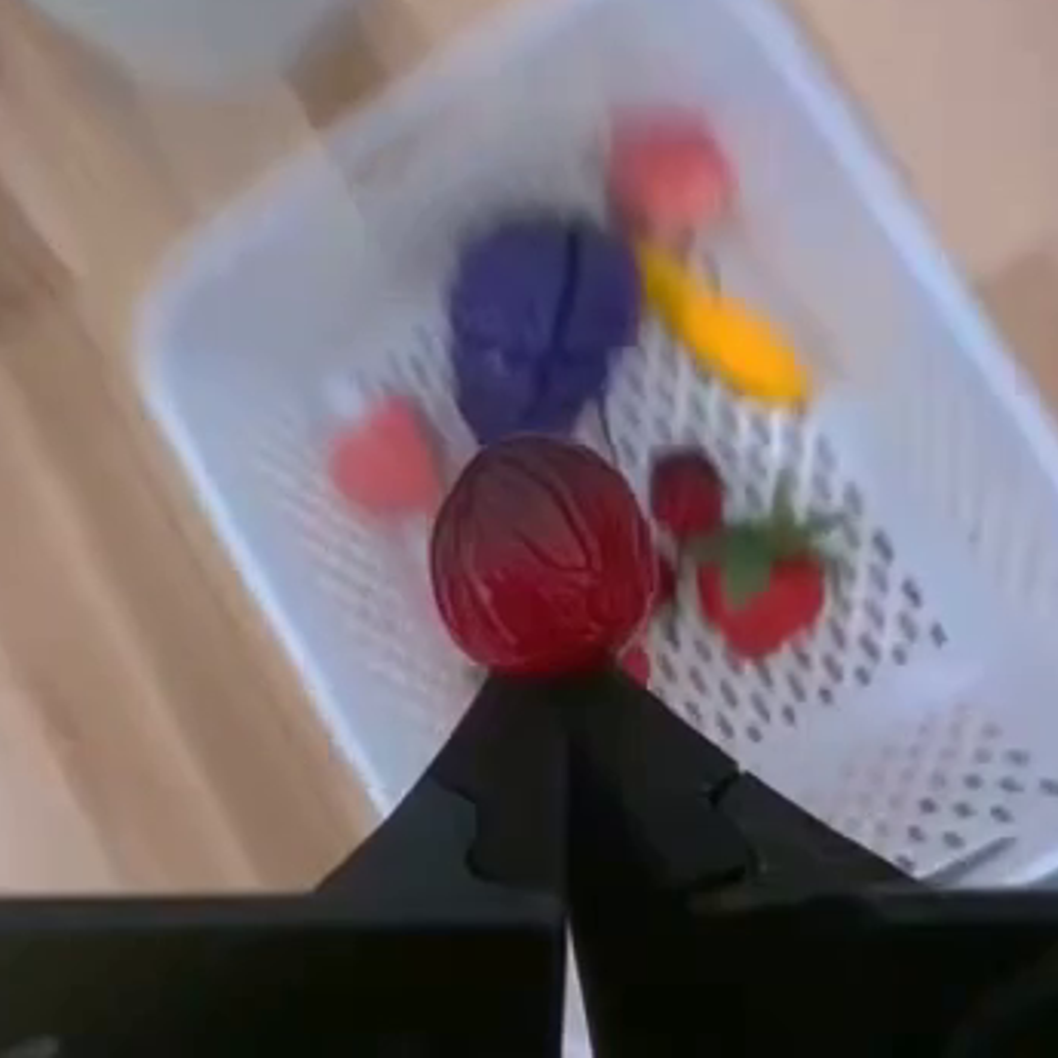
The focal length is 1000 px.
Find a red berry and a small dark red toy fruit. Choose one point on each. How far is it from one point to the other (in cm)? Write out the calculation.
Red berry: pixel (685, 486), depth ≈ 26.9 cm
Small dark red toy fruit: pixel (544, 550), depth ≈ 9.8 cm
Gap across the image ≈ 5.5 cm
Depth gap = 26.9 − 9.8 = 17.1 cm
Total distance = √(gap across the image² + depth gap²) = √(5.5² + 17.1²) = 18.0 cm
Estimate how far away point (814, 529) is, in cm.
27.5
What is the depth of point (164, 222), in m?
0.31
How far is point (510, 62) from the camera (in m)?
0.21
